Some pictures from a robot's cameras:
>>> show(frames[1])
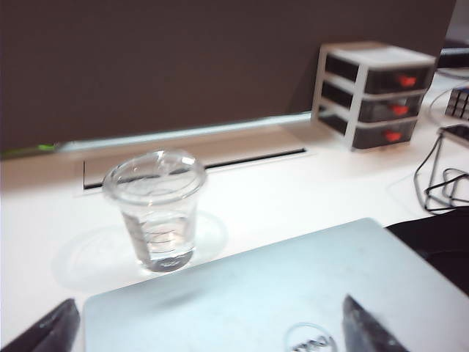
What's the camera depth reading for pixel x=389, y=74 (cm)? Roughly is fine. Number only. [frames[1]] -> 53
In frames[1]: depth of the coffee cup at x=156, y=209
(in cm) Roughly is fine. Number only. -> 29
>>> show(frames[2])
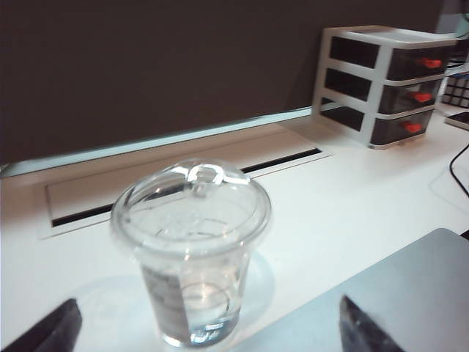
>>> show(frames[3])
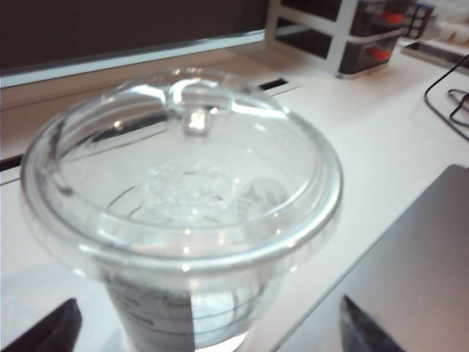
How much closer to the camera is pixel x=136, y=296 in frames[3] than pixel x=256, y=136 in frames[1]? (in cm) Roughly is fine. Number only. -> 56
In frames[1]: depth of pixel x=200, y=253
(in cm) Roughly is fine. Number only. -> 37
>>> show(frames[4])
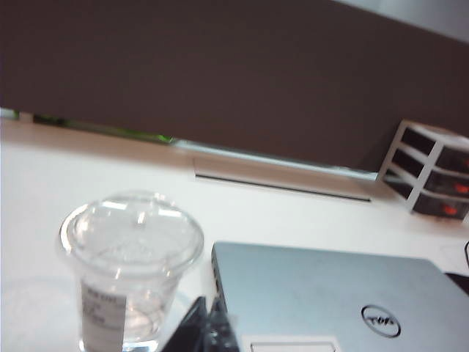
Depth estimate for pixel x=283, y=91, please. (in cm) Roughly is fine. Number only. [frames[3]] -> 41
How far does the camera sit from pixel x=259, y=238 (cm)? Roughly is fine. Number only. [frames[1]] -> 40
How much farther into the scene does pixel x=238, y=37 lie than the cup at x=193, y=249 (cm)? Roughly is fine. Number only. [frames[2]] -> 31
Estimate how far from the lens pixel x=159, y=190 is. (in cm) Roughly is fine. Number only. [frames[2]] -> 21
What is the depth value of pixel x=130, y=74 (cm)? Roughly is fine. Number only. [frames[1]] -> 54
